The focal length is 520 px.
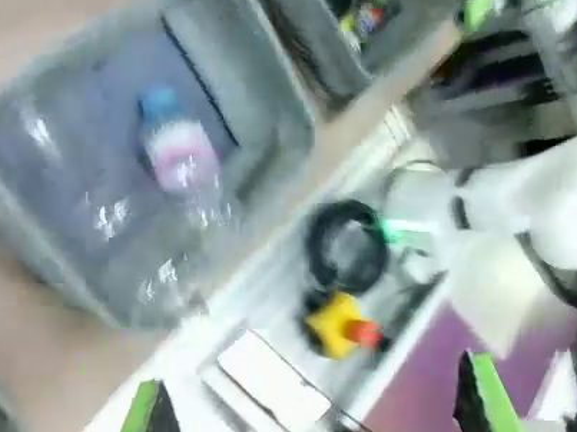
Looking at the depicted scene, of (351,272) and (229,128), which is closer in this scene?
(229,128)

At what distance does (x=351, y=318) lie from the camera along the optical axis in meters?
0.77

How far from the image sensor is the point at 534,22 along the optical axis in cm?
156.7

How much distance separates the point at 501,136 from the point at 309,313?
2088 mm

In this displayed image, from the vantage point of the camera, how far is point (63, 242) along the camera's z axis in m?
0.42

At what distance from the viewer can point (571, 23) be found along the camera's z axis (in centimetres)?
159.3

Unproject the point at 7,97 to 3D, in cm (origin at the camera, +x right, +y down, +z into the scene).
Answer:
(-18.7, -8.1, 30.6)

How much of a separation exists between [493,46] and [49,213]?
2216 millimetres

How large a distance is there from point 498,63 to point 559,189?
1743 millimetres

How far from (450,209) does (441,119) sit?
151.6 cm

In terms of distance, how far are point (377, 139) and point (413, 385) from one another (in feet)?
1.44

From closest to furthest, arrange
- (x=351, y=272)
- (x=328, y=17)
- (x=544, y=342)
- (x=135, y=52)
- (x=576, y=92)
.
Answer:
(x=135, y=52) → (x=328, y=17) → (x=351, y=272) → (x=544, y=342) → (x=576, y=92)

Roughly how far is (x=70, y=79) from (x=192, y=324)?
36.9 cm

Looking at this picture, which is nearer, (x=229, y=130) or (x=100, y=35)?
(x=100, y=35)

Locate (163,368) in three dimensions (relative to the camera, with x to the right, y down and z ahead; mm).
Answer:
(-162, 197, 641)

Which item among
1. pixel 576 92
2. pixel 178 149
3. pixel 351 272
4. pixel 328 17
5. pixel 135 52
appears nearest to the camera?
pixel 178 149

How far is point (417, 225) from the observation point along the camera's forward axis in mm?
847

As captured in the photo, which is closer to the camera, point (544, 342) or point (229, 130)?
point (229, 130)

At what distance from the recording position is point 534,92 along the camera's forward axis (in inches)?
69.50

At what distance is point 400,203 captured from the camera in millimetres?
871

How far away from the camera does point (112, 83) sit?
463 millimetres

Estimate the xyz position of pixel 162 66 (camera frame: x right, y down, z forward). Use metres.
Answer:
(-0.126, -0.151, 0.497)

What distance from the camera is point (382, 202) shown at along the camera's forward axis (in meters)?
0.89
